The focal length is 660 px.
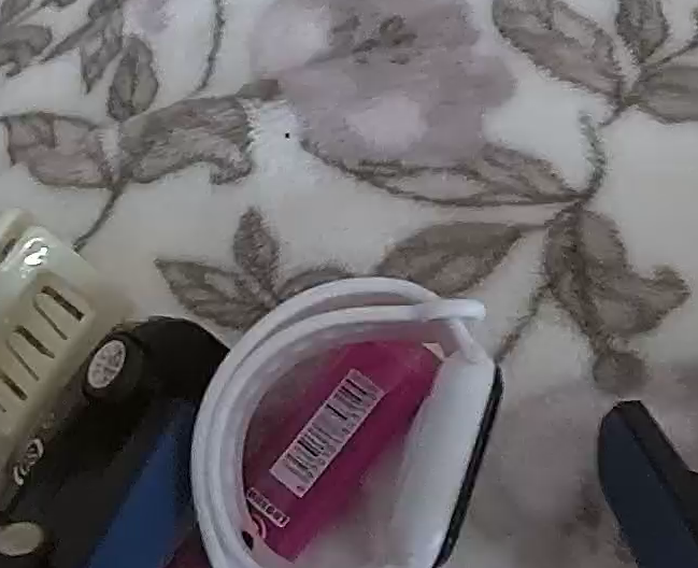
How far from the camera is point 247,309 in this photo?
148 millimetres

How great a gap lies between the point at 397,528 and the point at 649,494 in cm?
3.9

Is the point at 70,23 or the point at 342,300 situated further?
the point at 70,23

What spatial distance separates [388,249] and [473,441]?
0.057 meters

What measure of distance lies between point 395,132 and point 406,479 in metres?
0.088

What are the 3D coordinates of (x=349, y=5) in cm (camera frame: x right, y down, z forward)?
(-0.1, -7.8, 17.5)

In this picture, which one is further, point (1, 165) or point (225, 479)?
point (1, 165)

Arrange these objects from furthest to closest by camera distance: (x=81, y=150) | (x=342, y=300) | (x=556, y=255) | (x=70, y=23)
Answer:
(x=70, y=23) → (x=81, y=150) → (x=556, y=255) → (x=342, y=300)

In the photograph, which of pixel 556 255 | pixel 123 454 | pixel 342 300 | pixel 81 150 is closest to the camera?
pixel 123 454

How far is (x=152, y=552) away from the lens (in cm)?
9.1

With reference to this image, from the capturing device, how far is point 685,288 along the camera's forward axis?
132mm

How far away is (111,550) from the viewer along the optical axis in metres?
0.079

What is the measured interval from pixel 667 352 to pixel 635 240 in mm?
27

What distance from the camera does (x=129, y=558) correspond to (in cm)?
8.3

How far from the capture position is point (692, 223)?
137 millimetres

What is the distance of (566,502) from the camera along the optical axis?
0.401ft

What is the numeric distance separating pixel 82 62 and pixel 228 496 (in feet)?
0.468

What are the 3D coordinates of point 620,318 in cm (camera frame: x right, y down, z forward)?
(5.8, 0.8, 13.3)

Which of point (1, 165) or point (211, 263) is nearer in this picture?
point (211, 263)

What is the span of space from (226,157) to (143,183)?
0.076 ft

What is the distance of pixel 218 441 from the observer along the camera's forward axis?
0.109 m

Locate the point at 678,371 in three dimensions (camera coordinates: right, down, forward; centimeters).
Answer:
(6.9, 2.0, 12.7)

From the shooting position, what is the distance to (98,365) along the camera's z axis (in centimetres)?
11.7
